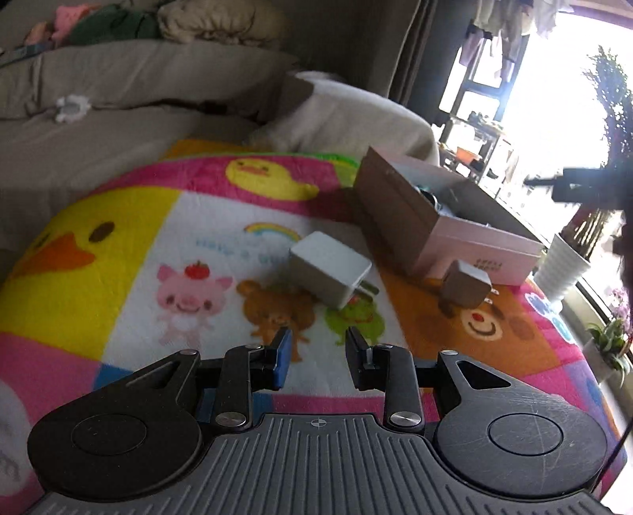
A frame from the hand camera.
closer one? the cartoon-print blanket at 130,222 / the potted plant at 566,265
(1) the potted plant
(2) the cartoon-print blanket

(2) the cartoon-print blanket

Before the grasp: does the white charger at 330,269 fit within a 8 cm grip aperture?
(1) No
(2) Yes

(2) Yes

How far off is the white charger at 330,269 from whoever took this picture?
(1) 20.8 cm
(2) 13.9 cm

(1) 20.8 cm

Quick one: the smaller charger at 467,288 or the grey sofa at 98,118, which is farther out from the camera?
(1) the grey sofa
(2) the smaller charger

(1) the grey sofa

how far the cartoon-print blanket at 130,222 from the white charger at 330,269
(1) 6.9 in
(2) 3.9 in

(1) 6.9 in

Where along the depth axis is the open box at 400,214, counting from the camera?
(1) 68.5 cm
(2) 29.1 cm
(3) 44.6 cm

(2) 29.1 cm

